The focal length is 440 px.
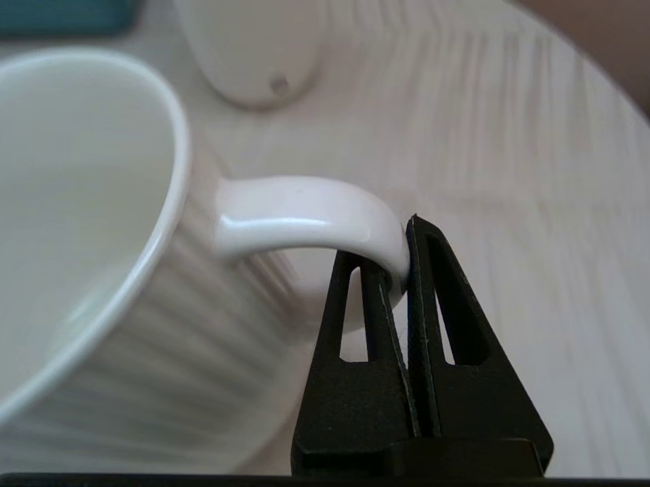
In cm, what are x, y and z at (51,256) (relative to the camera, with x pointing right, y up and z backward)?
(-8.0, -0.4, -13.4)

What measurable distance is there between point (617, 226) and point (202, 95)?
0.23 m

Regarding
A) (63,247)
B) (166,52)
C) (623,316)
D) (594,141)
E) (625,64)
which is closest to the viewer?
(63,247)

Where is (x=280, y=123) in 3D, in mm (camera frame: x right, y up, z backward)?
(-24, 68, -249)

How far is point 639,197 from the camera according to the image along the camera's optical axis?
207 millimetres

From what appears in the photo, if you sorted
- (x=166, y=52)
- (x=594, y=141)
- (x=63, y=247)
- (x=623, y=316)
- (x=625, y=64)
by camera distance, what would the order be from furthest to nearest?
(x=625, y=64) → (x=166, y=52) → (x=594, y=141) → (x=623, y=316) → (x=63, y=247)

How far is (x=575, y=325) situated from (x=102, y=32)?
322mm

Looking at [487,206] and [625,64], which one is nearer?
[487,206]

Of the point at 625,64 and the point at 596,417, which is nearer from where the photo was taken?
the point at 596,417

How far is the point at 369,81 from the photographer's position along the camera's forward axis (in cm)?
26.2

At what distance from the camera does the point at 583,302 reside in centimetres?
18.3

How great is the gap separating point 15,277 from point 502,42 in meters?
0.28

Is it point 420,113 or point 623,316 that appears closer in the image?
point 623,316

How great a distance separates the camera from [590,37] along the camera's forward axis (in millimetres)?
413

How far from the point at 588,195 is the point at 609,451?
121 mm

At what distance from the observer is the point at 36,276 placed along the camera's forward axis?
134 mm

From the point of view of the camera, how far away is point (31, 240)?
130 millimetres

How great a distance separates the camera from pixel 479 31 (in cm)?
28.0

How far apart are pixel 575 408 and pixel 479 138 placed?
14.4cm

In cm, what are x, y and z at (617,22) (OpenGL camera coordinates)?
(28.2, 21.4, -39.5)

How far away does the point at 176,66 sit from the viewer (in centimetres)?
27.3

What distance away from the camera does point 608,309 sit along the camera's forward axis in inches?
7.09
